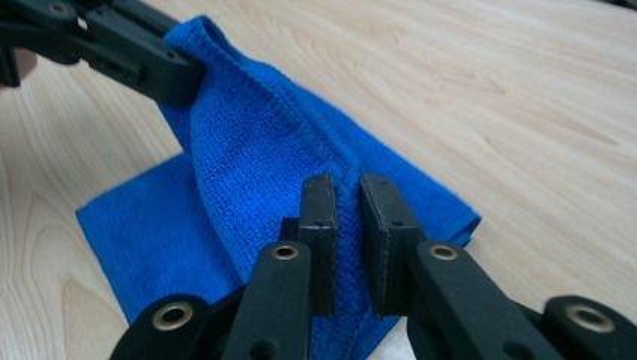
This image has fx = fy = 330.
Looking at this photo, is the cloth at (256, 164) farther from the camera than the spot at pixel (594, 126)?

No.

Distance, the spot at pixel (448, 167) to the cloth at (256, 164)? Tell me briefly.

Straight line: 12.3 cm.

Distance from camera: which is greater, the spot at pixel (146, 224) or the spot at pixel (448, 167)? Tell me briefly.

The spot at pixel (448, 167) is the farther one.

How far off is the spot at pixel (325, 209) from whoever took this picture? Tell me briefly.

Depth: 8.1 cm.

